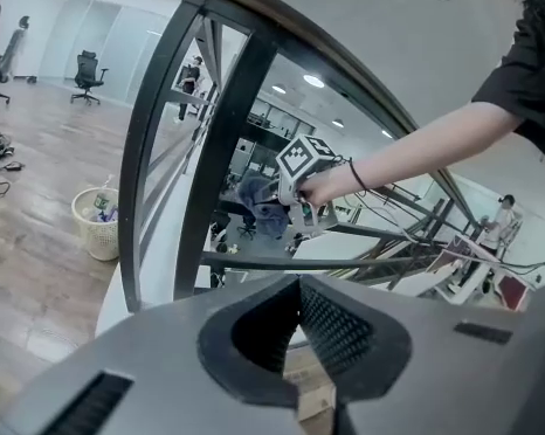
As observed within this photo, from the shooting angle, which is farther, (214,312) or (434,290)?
(434,290)

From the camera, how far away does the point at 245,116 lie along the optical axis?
30.9cm

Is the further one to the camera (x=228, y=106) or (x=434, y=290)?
(x=434, y=290)

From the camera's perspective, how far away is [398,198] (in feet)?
2.100

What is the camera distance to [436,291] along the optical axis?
5.589ft

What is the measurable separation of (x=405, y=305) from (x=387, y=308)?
15 mm

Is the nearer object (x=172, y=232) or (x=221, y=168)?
(x=221, y=168)

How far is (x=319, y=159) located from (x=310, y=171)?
28 mm

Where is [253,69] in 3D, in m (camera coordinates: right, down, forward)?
(-0.045, -0.273, 0.262)

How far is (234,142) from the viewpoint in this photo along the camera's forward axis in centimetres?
33.4

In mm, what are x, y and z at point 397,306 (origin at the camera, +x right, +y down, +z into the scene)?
(87, 69, 106)

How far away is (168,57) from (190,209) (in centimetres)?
30.9

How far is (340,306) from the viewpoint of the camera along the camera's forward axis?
112 millimetres

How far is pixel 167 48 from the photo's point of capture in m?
0.189

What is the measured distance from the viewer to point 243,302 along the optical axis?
0.397 feet

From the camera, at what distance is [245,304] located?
0.120 m

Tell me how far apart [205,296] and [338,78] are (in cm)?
45.6

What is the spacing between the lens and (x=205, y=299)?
125 millimetres

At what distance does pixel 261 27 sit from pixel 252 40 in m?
0.032

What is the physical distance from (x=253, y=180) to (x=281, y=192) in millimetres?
108

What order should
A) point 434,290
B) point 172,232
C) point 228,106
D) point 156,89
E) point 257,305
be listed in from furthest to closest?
point 434,290, point 172,232, point 228,106, point 156,89, point 257,305

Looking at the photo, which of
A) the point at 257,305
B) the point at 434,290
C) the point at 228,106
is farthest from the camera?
the point at 434,290

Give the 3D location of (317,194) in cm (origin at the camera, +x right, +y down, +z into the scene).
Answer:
(8.0, -4.0, 30.7)
